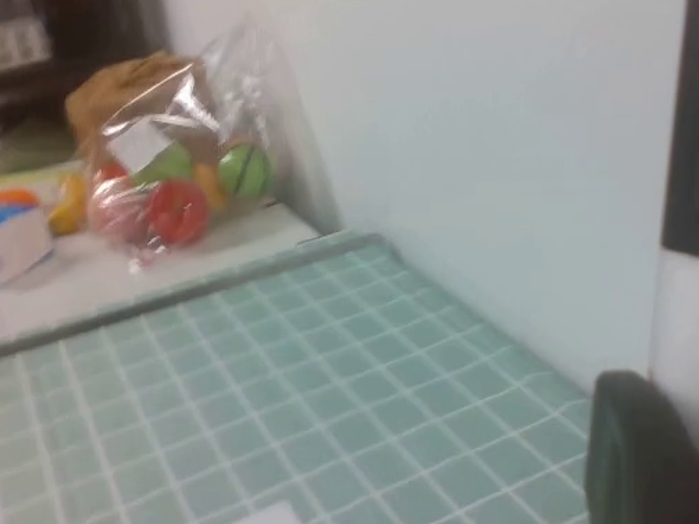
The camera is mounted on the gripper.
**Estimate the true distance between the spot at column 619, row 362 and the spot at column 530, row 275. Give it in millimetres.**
Approximately 112 mm

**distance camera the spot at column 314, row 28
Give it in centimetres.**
Approximately 98.3 cm

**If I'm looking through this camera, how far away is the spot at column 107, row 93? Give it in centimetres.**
Approximately 118.5 cm

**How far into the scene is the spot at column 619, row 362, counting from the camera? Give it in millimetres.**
Approximately 605 mm

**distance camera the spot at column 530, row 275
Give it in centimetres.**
Approximately 68.6 cm

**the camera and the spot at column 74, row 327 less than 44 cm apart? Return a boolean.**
False

